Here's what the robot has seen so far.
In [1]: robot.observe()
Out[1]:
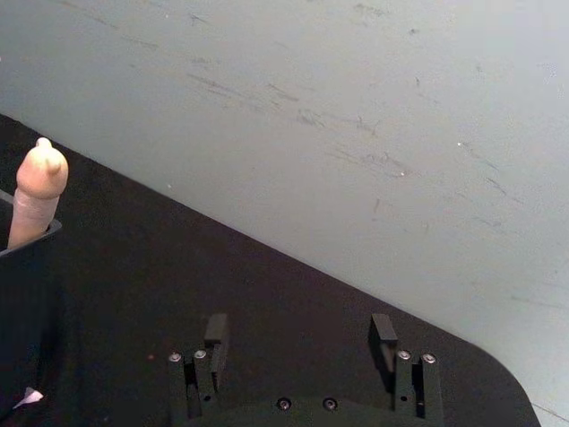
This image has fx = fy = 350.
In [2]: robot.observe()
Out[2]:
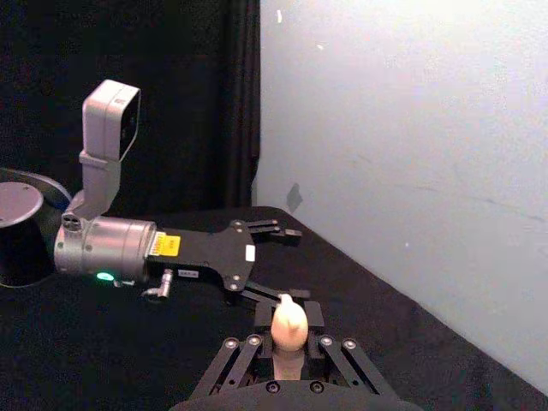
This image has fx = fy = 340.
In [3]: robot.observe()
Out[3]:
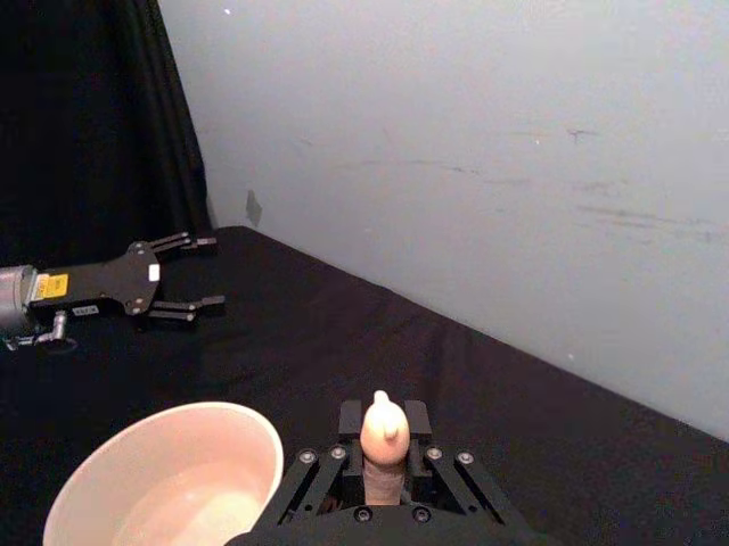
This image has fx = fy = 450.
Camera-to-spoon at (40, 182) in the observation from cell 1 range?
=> ~0.139 m.
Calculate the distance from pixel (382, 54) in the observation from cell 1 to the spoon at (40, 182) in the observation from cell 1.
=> ~0.321 m.
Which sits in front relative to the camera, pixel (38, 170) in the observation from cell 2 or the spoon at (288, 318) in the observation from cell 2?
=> The spoon at (288, 318) in the observation from cell 2.
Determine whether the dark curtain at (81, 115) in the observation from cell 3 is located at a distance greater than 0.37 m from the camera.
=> Yep.
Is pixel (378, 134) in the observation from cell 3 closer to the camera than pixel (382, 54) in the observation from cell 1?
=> Nope.
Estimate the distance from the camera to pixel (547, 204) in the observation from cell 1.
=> ~0.359 m.
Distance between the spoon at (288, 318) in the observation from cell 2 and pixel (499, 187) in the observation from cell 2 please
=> ~0.355 m.
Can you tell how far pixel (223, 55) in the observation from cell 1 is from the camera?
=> ~0.391 m.
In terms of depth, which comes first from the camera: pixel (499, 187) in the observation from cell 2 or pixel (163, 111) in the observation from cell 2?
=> Pixel (499, 187) in the observation from cell 2.
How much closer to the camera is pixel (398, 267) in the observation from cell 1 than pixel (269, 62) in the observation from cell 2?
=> 0.407 m.
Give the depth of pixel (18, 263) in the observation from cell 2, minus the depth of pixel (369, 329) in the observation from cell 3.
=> -0.231 m.
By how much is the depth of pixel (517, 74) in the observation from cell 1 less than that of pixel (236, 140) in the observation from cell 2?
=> 0.583 m.
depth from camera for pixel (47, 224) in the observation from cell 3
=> ~0.848 m.
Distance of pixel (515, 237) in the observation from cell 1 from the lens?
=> ~0.379 m.
